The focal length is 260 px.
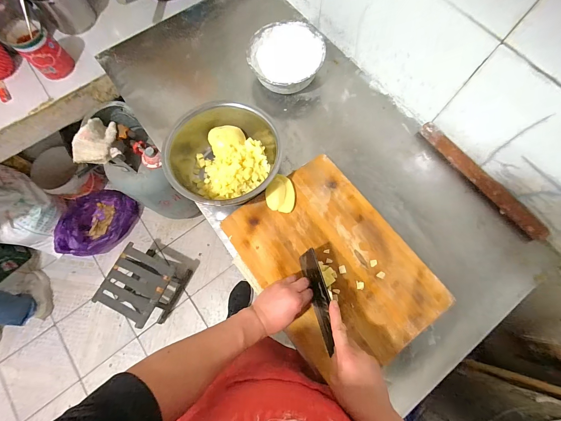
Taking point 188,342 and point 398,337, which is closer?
point 188,342

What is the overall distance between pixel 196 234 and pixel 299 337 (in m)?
1.03

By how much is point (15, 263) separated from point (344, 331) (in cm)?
182.6

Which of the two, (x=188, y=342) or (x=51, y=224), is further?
(x=51, y=224)

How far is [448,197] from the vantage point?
1.991ft

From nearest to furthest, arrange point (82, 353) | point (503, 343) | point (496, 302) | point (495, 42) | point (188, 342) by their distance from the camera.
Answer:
point (188, 342) < point (495, 42) < point (496, 302) < point (503, 343) < point (82, 353)

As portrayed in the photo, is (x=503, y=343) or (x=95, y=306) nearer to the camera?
(x=503, y=343)

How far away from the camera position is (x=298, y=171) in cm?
64.0

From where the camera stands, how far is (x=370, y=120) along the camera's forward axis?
701 millimetres

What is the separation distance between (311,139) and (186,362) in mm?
559

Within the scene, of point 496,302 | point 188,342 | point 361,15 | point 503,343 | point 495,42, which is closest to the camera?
point 188,342

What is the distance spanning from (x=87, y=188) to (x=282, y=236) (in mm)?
1348

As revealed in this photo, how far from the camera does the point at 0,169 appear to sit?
1269mm

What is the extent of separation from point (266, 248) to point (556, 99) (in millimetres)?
572

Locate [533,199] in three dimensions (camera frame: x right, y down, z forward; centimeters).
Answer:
(53.8, -2.4, 55.0)

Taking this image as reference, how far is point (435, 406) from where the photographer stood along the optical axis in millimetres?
692

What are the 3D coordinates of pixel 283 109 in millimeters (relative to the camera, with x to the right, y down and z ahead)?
(7, -285, 729)

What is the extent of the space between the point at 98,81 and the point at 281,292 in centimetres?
90.7

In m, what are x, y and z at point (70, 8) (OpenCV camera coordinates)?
(-0.692, -0.665, 0.854)

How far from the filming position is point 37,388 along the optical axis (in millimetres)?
1176

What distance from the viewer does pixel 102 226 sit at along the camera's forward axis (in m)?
1.47

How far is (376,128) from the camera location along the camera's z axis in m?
0.70

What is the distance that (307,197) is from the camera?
615 mm
